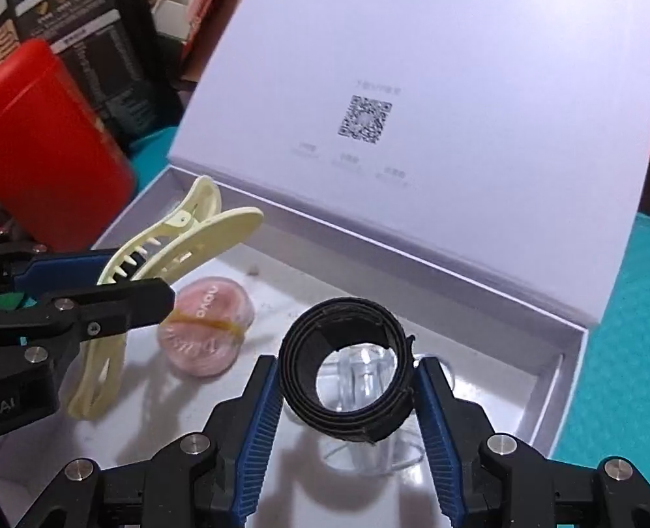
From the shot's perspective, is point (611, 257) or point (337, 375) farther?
point (337, 375)

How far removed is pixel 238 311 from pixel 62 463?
14.7cm

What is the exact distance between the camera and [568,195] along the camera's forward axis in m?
0.119

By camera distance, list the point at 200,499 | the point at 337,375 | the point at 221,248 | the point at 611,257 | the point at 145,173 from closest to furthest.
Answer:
the point at 200,499 → the point at 611,257 → the point at 221,248 → the point at 337,375 → the point at 145,173

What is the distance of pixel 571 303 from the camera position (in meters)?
0.117

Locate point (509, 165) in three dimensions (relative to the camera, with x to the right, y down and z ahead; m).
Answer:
(0.065, -0.035, 0.129)

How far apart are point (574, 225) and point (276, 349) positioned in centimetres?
14.5

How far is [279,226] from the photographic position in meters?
0.188

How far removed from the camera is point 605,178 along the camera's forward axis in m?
0.113

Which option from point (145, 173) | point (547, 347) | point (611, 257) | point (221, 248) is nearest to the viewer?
point (611, 257)

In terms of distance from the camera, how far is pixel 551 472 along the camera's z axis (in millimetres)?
67

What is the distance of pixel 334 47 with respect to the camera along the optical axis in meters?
0.165

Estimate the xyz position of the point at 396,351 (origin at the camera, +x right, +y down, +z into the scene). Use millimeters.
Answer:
(20, 24, 109)

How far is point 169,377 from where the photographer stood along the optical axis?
198mm

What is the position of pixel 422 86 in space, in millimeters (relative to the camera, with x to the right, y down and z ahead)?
(38, -71, 145)

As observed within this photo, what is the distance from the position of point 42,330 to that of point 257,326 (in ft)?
0.396

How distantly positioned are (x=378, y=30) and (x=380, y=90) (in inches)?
1.29

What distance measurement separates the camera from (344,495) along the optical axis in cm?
15.1

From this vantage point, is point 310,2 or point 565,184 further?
point 310,2

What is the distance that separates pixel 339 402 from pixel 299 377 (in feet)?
0.224

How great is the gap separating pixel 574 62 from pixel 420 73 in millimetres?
63

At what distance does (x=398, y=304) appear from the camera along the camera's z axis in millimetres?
180
